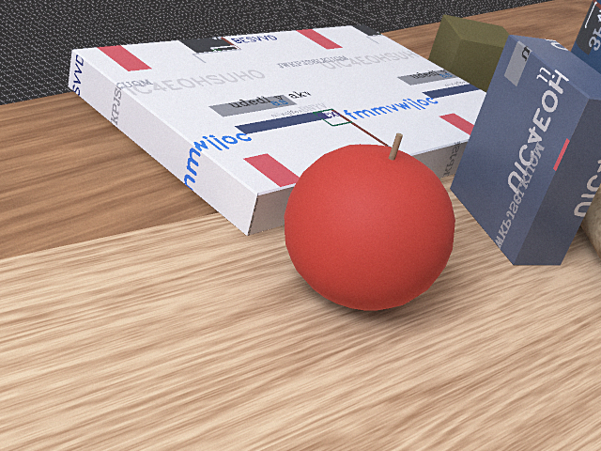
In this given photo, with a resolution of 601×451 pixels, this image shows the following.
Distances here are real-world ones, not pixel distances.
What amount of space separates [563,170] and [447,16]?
0.23 metres

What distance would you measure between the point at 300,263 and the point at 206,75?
0.16m

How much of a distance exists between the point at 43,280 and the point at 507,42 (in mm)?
239

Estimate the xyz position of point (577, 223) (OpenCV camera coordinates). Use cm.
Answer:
(12.8, -0.1, 39.1)

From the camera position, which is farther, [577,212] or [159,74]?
[159,74]

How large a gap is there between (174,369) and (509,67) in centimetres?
22.1

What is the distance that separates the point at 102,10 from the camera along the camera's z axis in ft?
7.40

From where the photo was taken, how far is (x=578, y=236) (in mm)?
436

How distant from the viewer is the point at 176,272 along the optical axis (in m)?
0.33

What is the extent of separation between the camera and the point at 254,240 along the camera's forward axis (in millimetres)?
361

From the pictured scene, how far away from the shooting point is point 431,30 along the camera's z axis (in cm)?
68.5

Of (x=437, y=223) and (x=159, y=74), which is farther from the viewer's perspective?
(x=159, y=74)

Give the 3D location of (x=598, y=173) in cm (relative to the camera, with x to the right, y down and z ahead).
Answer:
(13.2, -2.3, 37.7)

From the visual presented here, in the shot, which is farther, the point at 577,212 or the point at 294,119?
the point at 294,119

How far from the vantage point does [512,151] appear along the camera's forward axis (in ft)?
1.30

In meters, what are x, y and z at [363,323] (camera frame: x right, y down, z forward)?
(0.025, 0.038, 0.329)

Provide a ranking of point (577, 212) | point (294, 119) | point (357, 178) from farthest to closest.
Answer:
point (294, 119) > point (577, 212) > point (357, 178)

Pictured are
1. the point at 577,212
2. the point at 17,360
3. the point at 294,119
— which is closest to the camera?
the point at 17,360

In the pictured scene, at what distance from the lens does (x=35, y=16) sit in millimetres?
2113

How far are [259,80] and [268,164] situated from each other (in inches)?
3.67

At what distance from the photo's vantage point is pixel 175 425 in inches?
10.32

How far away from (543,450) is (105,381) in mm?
150

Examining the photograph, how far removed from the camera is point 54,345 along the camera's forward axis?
0.28 meters
